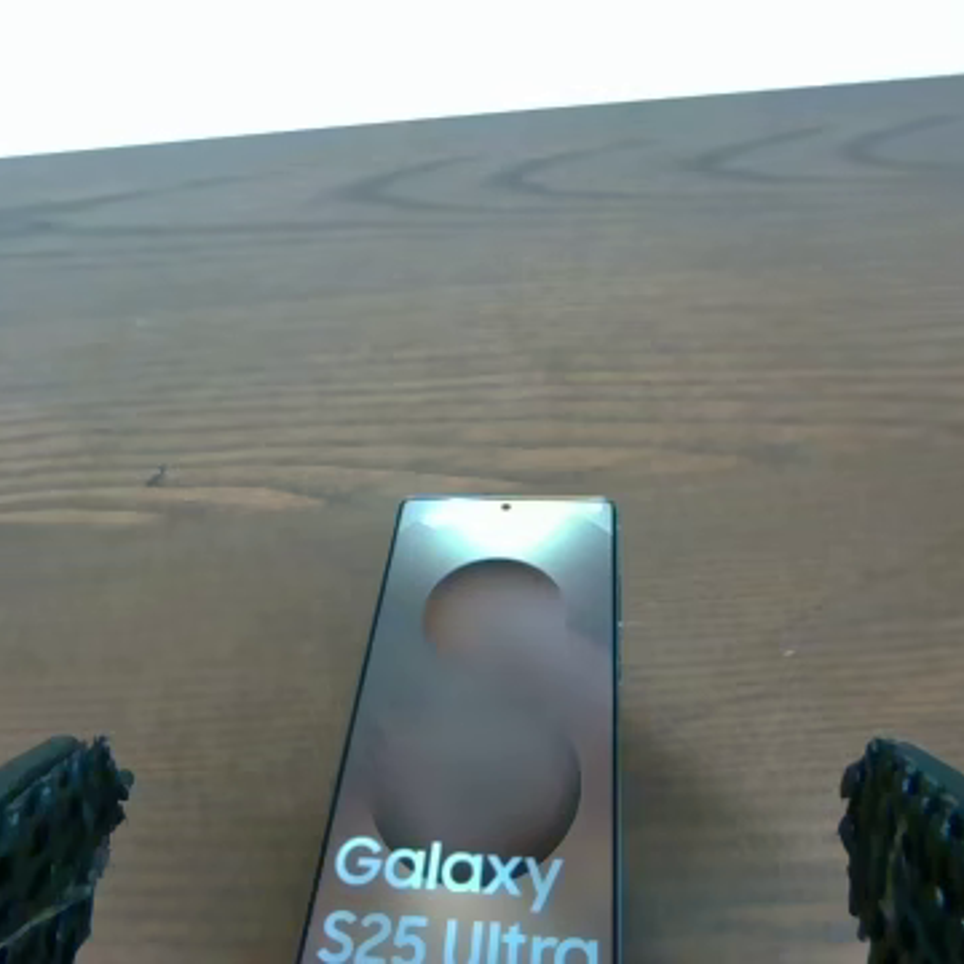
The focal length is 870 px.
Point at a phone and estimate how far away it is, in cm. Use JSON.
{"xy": [469, 874], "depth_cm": 21.5}
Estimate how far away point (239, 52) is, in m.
0.537
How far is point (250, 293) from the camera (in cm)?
43.2
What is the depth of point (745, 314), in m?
0.395
